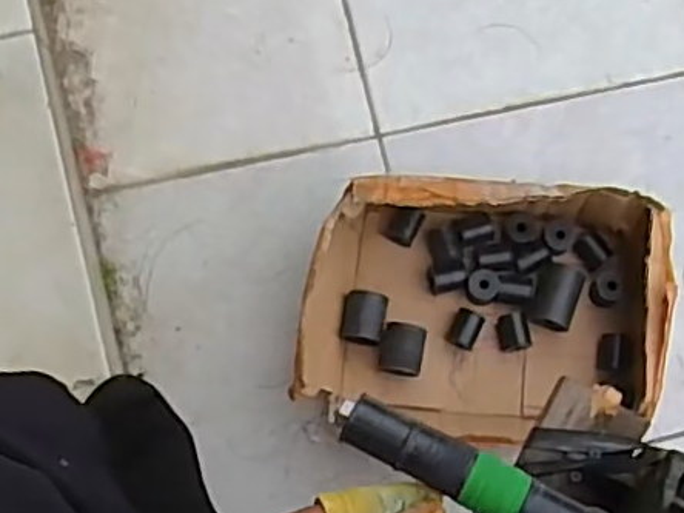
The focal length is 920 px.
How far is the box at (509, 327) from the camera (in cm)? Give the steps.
Endpoints: (299, 310), (675, 310)
Physical size ≈ 38.4 cm
Size in pixels = 675 − 299 = 376 px
Depth = focal length × physical size ÷ size in pixels = 920 × 38.4 ÷ 376 = 94.0 cm
